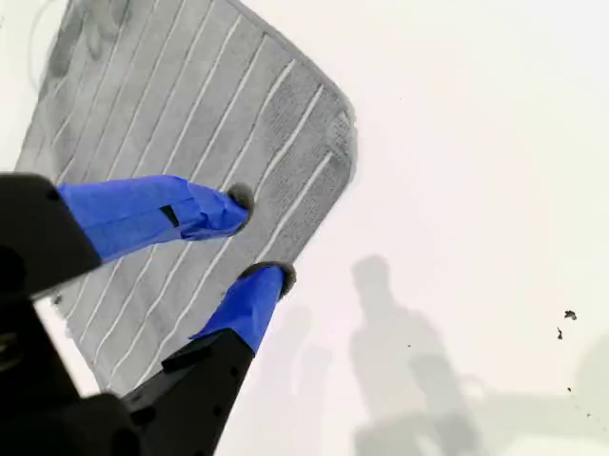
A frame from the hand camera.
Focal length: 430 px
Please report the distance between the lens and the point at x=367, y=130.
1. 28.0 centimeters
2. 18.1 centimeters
2. 18.1 centimeters
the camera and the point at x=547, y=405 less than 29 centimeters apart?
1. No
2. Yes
2. Yes
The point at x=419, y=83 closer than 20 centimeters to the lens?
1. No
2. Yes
2. Yes
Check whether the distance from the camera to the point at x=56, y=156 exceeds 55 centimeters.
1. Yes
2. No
2. No
